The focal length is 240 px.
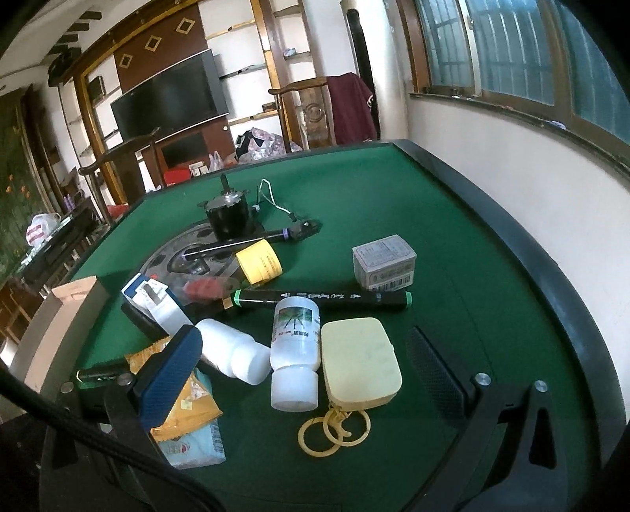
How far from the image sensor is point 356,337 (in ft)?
0.485

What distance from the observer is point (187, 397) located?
12.4cm

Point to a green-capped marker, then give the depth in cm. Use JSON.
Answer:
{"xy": [322, 297], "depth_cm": 19.5}

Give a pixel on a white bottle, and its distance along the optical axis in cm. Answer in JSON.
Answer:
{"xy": [236, 350], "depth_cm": 14.9}

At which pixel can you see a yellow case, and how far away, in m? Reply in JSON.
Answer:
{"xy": [360, 360], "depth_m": 0.134}

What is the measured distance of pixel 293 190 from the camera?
423 mm

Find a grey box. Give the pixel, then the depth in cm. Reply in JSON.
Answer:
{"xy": [383, 261], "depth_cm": 18.5}

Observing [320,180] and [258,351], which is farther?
[320,180]

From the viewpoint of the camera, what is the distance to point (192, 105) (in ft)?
5.405

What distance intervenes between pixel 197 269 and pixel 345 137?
1.045m

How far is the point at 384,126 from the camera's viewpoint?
1.519 metres

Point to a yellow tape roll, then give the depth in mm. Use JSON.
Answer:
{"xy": [260, 265], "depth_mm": 220}

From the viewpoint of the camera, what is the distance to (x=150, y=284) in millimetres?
213

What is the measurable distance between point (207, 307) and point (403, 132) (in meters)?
1.983

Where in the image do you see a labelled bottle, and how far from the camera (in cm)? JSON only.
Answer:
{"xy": [295, 347], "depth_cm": 14.4}

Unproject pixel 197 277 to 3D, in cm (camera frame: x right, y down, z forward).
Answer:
(-12.8, 2.1, 27.3)

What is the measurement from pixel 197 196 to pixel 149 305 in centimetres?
40.3

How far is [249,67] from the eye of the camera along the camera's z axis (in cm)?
155.1

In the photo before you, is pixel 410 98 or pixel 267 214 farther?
pixel 410 98

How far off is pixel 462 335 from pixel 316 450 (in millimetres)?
133

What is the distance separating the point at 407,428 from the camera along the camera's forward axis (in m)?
0.113

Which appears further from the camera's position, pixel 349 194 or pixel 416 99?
pixel 416 99

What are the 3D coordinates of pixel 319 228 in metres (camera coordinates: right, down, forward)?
(0.020, -0.040, 0.305)
